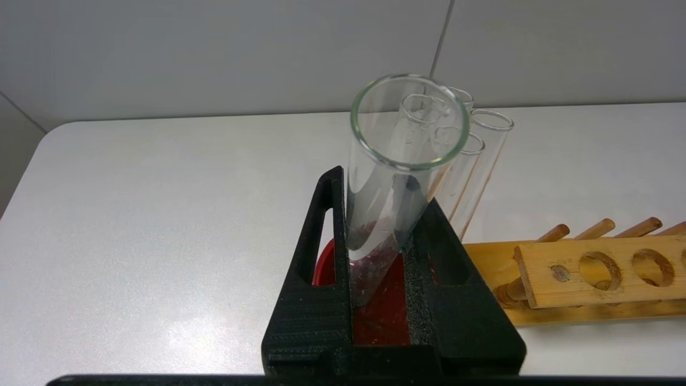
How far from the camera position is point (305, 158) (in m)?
0.337

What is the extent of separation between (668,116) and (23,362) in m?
0.622

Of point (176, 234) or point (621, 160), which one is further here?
point (621, 160)

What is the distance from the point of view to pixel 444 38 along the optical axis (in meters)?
0.297

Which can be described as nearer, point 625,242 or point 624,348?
point 625,242

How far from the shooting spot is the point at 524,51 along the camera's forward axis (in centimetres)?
31.2

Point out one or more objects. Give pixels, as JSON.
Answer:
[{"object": "empty clear test tube", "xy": [386, 177]}]

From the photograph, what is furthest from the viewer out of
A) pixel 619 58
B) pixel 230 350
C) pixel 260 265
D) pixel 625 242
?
pixel 619 58

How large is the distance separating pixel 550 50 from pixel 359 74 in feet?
0.574

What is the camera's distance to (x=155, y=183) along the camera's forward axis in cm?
32.4

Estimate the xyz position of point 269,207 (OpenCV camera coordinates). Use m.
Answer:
(-0.063, 0.016, 0.312)

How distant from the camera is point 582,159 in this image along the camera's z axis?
33.6cm

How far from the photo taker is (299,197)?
12.46 inches

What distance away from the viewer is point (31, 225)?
30.2 cm

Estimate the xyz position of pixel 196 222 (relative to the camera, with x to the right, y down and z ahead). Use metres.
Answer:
(-0.125, 0.028, 0.303)

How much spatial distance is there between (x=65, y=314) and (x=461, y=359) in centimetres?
31.4

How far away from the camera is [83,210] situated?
1.015 feet

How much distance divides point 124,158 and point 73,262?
0.106 metres
